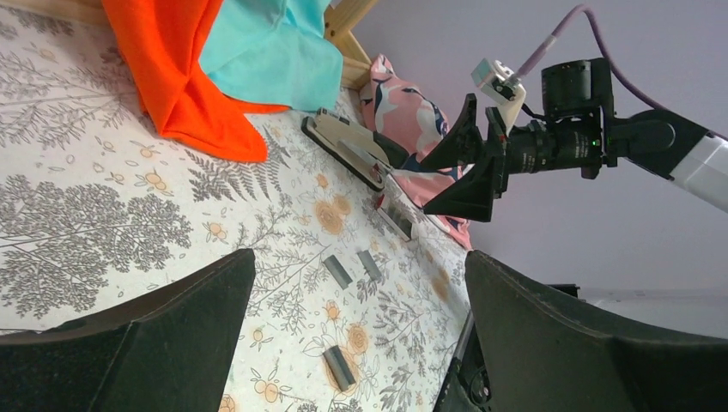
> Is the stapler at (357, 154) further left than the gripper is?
Yes
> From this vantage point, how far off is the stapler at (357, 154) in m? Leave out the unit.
0.546
